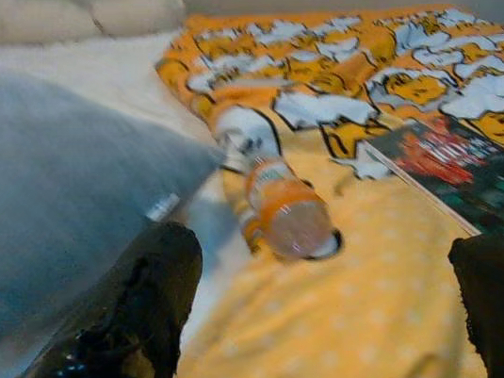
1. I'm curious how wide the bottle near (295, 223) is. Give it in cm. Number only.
5.3
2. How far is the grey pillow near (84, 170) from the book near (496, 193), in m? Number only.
0.385
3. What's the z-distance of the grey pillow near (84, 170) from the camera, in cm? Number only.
29.9
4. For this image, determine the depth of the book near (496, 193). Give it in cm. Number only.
39.7
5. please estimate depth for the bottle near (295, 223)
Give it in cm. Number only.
30.7
